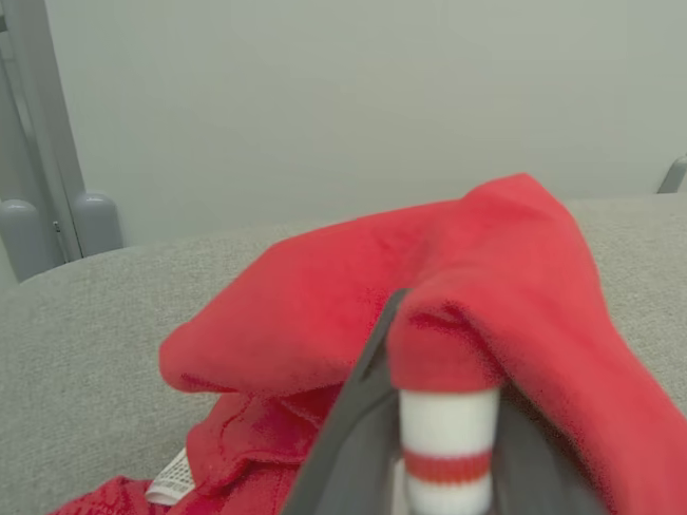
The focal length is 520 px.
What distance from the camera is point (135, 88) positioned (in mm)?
540

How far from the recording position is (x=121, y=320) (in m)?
0.306

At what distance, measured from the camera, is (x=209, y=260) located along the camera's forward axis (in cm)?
35.9

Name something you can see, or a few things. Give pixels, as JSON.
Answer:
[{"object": "red clothing", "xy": [488, 284]}]

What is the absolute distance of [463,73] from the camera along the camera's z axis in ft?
2.094

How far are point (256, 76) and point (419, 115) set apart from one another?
20.8 cm

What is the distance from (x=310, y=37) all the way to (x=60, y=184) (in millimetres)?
300

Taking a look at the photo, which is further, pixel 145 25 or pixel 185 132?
pixel 185 132

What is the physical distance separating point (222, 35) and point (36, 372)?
37.3 centimetres

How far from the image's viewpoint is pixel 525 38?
0.633m

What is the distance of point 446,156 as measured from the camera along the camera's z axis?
2.342 feet

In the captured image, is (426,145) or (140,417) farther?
(426,145)

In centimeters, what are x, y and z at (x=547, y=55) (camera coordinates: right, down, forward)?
(27.1, -27.1, 65.9)

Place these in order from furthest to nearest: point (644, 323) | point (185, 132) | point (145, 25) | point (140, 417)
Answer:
point (185, 132), point (145, 25), point (644, 323), point (140, 417)

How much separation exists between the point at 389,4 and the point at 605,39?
1.090 ft

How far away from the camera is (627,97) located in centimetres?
75.3

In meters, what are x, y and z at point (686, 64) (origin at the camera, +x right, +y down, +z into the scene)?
(0.542, -0.308, 0.746)

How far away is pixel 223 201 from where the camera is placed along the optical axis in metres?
0.649
